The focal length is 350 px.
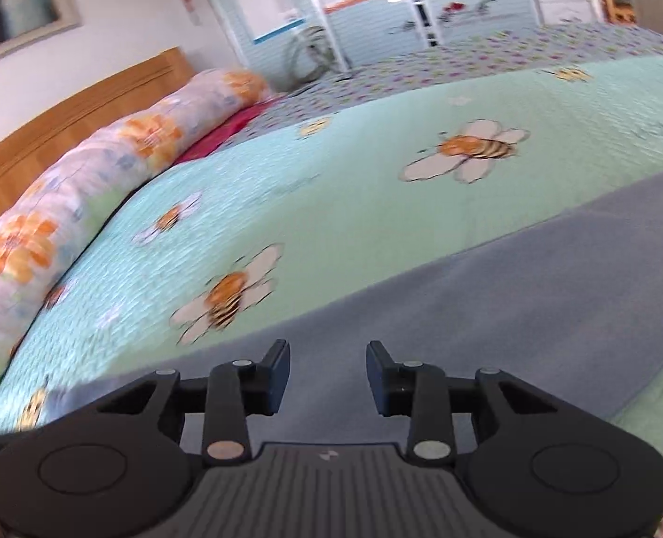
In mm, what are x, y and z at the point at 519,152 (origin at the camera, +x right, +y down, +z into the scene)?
(215, -133, 343)

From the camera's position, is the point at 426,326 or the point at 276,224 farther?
the point at 276,224

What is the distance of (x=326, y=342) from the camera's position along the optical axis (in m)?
0.225

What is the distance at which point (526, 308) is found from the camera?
0.189 meters

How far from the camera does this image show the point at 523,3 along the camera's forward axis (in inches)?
56.22

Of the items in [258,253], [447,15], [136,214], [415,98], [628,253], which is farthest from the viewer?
[447,15]

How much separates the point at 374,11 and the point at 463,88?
1.756 m

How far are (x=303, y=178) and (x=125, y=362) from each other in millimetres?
360

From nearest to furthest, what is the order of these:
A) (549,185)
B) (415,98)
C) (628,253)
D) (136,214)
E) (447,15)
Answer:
(628,253), (549,185), (415,98), (136,214), (447,15)

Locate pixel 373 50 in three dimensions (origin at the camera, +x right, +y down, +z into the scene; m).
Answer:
(0.277, -1.449, 1.995)

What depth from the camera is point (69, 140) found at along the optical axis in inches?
39.33

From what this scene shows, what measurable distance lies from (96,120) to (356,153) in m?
1.240

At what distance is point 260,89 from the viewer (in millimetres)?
1360

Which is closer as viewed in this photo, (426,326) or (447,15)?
(426,326)

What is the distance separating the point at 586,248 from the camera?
19.7cm

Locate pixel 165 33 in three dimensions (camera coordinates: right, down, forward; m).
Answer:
(-0.971, -1.377, 1.535)

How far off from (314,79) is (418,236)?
91.05 inches

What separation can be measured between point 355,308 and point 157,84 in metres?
1.700

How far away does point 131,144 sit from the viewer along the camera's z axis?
2.773 ft

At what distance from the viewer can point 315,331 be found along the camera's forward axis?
234mm

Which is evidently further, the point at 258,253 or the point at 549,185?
the point at 258,253

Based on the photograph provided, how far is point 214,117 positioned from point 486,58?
933 mm

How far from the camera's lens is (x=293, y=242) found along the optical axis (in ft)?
1.259
